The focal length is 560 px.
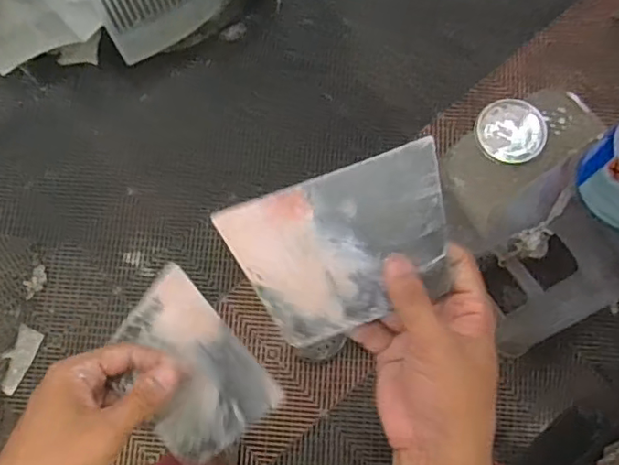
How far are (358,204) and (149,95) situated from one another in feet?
4.788

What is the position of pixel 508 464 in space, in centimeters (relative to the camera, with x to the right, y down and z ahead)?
(54.1, 63.1, 148.5)

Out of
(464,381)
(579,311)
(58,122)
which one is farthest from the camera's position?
(58,122)

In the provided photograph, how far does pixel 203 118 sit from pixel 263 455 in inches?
38.69

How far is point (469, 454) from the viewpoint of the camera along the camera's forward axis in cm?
32.5

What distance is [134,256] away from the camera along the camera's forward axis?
1.523 meters

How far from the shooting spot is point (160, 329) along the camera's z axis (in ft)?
1.399

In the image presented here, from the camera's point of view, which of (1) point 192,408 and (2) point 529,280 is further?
(2) point 529,280

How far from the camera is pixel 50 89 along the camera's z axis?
1.638m

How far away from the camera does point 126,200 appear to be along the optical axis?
1.547 meters

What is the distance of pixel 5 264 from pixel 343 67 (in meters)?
1.081

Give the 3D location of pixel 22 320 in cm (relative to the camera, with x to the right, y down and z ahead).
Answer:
(-75.5, 23.3, 142.7)

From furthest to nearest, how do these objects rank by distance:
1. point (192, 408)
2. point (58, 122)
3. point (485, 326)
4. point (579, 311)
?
point (58, 122)
point (579, 311)
point (192, 408)
point (485, 326)

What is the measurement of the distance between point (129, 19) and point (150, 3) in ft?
0.226

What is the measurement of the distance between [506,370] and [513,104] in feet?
2.145

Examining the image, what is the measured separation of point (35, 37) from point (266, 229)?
127.6cm

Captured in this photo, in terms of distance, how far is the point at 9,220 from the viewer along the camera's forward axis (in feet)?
4.868

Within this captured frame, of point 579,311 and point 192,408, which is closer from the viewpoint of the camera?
point 192,408

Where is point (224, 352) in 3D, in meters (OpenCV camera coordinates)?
(-0.070, 0.099, 0.447)

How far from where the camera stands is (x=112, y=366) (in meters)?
0.386

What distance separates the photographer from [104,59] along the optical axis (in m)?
1.647

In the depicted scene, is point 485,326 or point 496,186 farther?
point 496,186

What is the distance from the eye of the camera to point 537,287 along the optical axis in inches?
46.51
